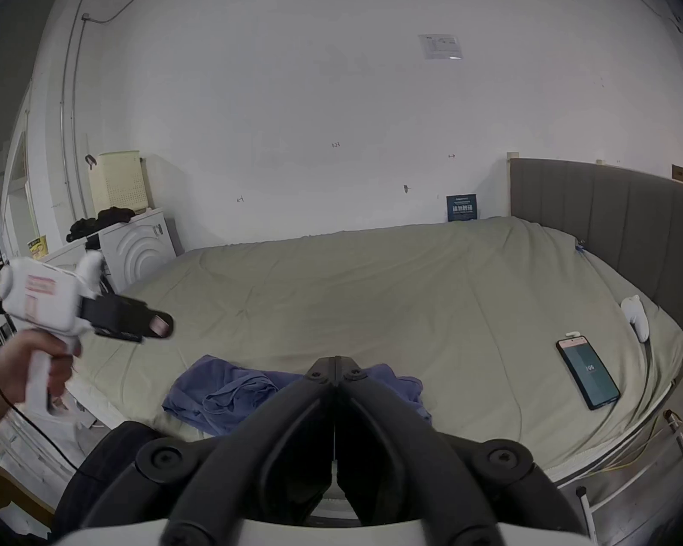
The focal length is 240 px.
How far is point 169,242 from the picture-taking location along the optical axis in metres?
1.424

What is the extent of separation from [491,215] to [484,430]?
4.206ft

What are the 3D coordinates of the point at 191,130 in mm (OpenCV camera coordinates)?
(-986, -929, 1214)

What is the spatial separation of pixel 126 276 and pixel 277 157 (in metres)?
1.141

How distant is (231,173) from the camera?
1.316 m

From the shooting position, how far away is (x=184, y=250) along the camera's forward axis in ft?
5.289

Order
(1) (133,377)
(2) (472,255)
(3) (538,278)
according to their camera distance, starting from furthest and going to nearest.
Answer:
(2) (472,255)
(3) (538,278)
(1) (133,377)

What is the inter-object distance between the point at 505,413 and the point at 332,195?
1.250 metres

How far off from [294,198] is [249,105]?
64.1 cm

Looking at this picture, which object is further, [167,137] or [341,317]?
[167,137]

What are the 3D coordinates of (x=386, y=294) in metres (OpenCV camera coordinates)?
(0.115, 0.055, 0.612)

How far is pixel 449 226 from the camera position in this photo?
1.093 meters

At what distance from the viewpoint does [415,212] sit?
4.187 ft

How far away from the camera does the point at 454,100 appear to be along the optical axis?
97.7cm

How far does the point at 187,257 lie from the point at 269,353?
112.4 centimetres

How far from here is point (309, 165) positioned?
49.03 inches

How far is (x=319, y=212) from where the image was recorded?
1.350 metres

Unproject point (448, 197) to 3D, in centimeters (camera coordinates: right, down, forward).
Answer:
(59.3, -40.8, 121.0)

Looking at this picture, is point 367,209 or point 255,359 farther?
point 367,209

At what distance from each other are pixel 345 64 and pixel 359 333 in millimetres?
1313

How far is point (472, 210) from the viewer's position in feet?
3.989

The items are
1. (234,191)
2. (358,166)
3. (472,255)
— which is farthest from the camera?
(234,191)

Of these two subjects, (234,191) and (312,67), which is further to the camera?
(234,191)
